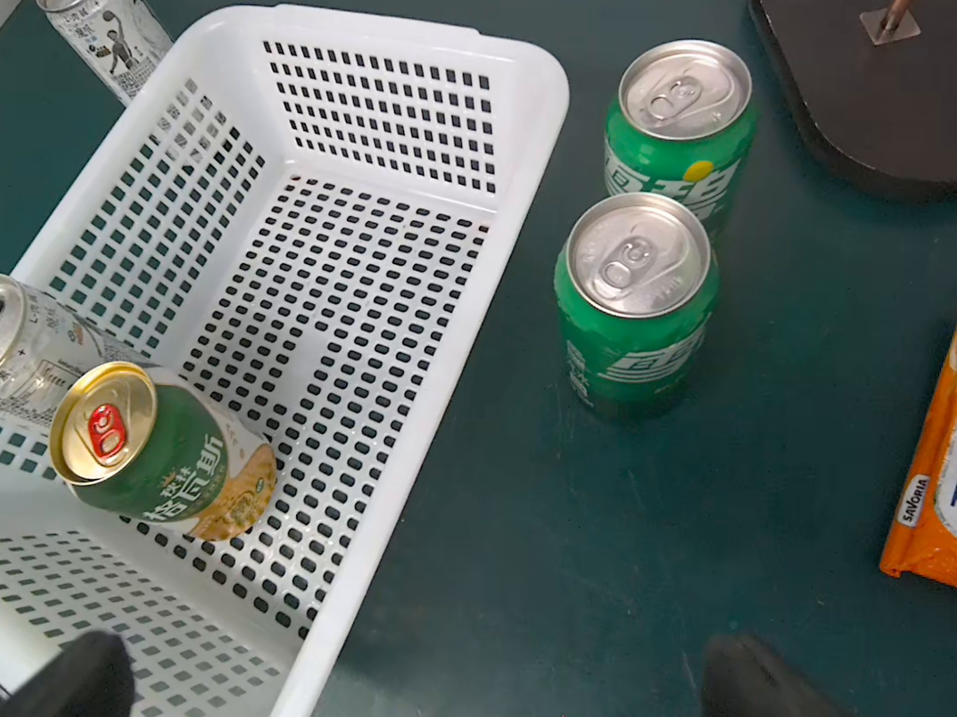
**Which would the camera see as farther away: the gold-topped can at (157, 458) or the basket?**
The basket.

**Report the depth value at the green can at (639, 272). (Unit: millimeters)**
About 247 mm.

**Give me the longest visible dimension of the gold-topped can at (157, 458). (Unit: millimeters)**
About 122 mm.

